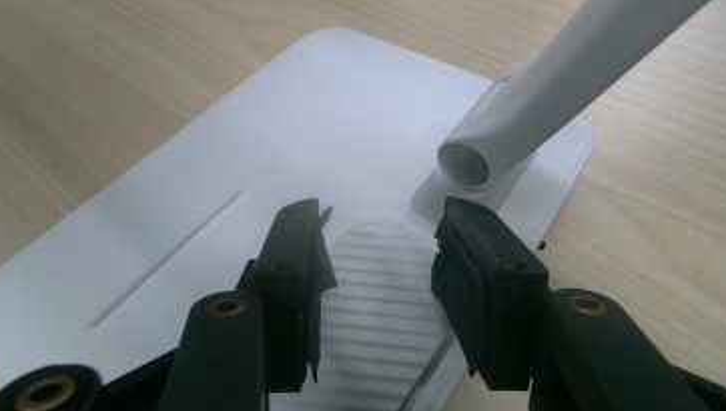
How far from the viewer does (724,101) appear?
183mm

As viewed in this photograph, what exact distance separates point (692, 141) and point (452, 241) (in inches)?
5.47

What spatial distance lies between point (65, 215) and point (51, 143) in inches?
1.56

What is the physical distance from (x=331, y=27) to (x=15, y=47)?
155 mm

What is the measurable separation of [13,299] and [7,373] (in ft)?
0.074

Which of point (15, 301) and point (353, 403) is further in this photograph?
point (15, 301)

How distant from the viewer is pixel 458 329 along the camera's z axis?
0.275 feet

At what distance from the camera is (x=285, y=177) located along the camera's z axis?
13.7cm

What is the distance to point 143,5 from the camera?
224mm

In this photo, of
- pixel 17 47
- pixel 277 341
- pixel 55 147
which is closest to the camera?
pixel 277 341

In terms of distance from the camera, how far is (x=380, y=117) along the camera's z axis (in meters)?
0.158

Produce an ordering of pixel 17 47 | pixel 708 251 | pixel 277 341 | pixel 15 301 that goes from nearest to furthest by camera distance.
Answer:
pixel 277 341 < pixel 15 301 < pixel 708 251 < pixel 17 47

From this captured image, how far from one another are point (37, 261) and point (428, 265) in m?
0.124

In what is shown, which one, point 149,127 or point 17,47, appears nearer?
point 149,127

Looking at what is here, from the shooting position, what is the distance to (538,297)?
0.071 meters

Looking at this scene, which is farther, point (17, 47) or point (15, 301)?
point (17, 47)

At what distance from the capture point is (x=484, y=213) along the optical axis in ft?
0.299

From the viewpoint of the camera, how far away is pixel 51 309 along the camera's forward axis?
11.1 cm

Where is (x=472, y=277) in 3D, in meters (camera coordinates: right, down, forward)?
(0.019, 0.013, 0.078)

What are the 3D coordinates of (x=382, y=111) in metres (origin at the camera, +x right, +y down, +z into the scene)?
(0.007, -0.035, 0.160)

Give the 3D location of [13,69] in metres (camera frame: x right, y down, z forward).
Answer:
(-0.163, -0.064, 0.194)

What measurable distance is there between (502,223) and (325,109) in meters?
0.094

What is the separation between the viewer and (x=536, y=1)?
0.225 metres
